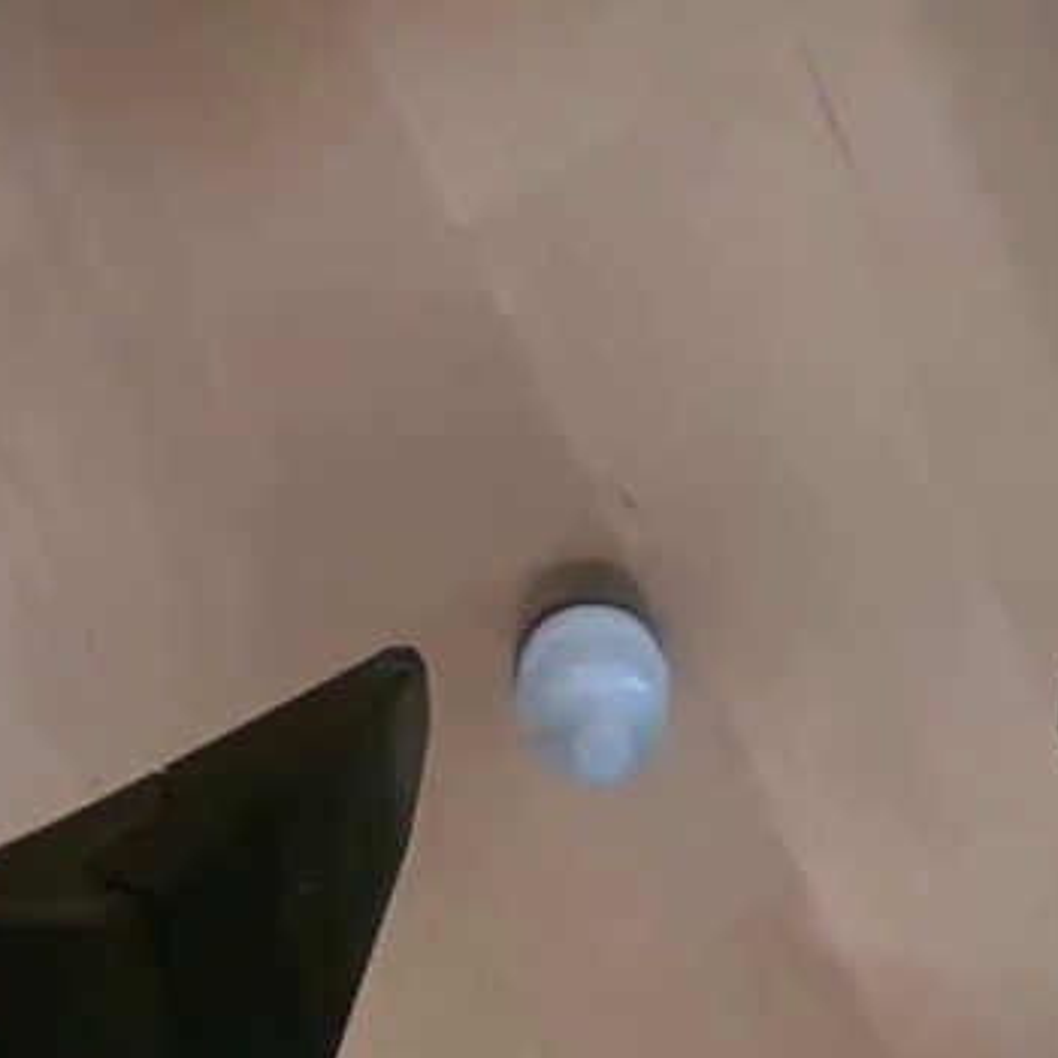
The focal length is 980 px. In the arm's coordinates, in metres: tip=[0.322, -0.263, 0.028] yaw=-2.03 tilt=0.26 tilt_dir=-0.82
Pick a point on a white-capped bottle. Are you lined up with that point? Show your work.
White-capped bottle: pixel (587, 693)
Going straight down, the gripper lands at: (686, 635)
Offset right in the image ≈ -0.016 m
Offset up in the image ≈ 0.002 m
Image right, in the arm's axes = (cos(yaw), sin(yaw)) = (cos(-2.03), sin(-2.03)) = (-0.443, -0.896)
Image up, in the arm's axes = (-sin(yaw), cos(yaw)) = (0.896, -0.443)
Move = offset right * image right + offset up * image up = -0.016 * (-0.443, -0.896) + 0.002 * (0.896, -0.443) = (0.009, 0.013) m
New position = tip + move = (0.322, -0.263) + (0.009, 0.013) = (0.331, -0.250) m
Distance to move = sqrt(0.009^2 + 0.013^2) = 0.016 m
Lined up (within 0.02 m)? 0.016 < 0.02, so yes
